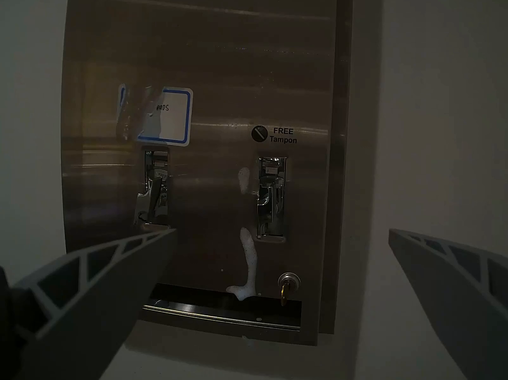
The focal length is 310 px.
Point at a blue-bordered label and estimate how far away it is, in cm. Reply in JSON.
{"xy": [163, 114], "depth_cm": 31.3}
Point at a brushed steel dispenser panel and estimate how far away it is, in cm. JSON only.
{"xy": [212, 37], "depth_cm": 30.1}
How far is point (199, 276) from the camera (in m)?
0.322
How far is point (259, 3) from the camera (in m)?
0.294
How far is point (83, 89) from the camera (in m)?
0.321
